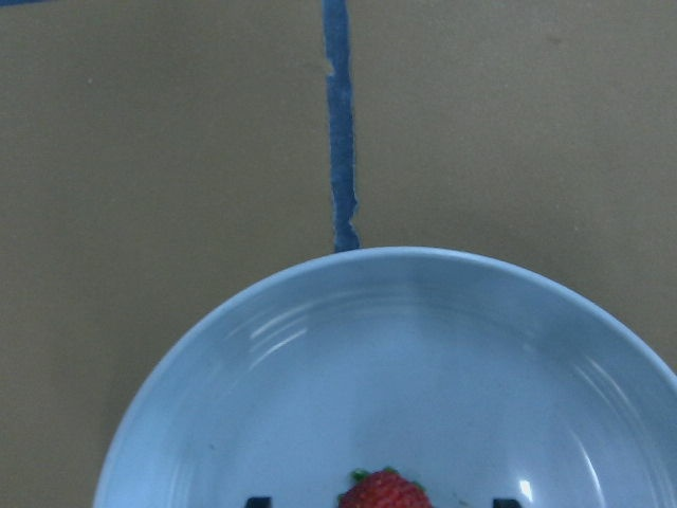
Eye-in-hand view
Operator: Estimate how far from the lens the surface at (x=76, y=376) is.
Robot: about 18.7 cm
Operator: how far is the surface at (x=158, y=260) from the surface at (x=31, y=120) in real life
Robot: about 7.8 cm
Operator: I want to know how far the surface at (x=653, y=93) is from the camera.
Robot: about 17.4 cm
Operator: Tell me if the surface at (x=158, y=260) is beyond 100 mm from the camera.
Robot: yes
